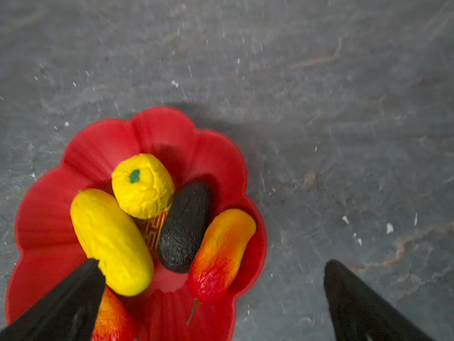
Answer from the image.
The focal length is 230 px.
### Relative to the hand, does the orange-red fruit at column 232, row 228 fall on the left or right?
Right.

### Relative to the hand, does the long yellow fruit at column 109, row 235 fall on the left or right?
Left.

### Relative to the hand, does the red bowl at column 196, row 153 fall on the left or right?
Left.

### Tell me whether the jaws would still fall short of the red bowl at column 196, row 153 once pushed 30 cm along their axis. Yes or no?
No.

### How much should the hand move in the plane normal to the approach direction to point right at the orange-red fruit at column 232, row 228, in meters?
Right: 0.015 m; down: 0.078 m.

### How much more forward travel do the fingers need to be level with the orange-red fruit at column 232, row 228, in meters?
0.093 m.

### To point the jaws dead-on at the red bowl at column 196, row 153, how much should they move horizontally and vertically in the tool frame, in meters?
Left: 0.023 m; down: 0.052 m.

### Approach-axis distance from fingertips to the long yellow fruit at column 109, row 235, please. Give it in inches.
3.8 in.

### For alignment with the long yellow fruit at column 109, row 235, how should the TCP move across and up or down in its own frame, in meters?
Left: 0.103 m; down: 0.089 m.

